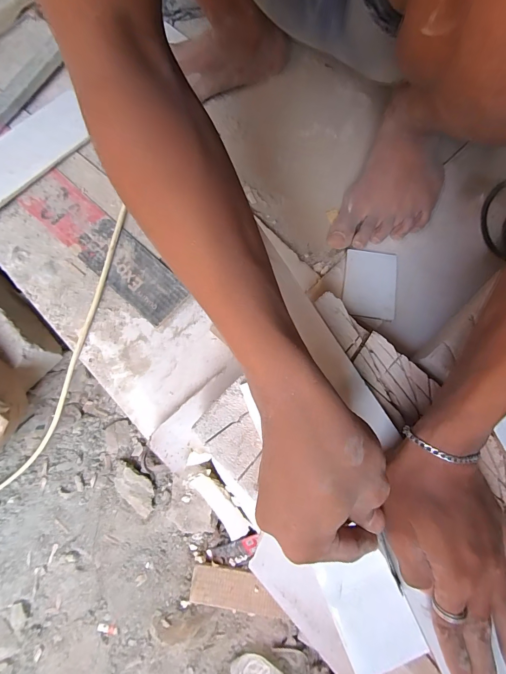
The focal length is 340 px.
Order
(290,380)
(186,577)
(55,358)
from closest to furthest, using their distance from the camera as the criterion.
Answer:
(290,380) → (186,577) → (55,358)

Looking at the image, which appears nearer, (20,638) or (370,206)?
(370,206)

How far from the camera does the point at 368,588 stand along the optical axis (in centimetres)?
27.3

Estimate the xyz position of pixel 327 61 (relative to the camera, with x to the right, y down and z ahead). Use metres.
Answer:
(0.114, -0.421, 0.514)

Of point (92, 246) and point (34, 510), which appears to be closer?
point (92, 246)

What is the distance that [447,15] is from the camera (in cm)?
14.8

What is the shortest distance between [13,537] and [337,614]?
1.623ft

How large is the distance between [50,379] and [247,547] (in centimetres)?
39.0

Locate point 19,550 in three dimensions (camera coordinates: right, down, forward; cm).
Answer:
(-34.9, 32.0, 50.2)

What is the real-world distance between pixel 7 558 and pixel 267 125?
0.754 meters

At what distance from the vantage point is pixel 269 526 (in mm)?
206

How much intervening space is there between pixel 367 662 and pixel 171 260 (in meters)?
0.336

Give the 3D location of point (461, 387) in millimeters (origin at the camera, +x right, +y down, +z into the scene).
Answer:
(147, 36, 238)

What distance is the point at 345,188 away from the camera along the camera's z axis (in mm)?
469

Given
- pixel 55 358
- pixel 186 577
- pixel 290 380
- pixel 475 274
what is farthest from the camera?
pixel 55 358

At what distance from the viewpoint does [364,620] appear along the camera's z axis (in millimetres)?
268

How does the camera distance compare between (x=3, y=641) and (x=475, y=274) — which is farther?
(x=3, y=641)

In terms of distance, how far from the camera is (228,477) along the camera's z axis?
416 millimetres

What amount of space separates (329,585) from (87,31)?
1.361 ft

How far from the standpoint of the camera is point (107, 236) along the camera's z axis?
451 mm

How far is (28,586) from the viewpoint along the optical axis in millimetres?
495

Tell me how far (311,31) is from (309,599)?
609mm

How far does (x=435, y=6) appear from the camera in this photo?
0.152 metres
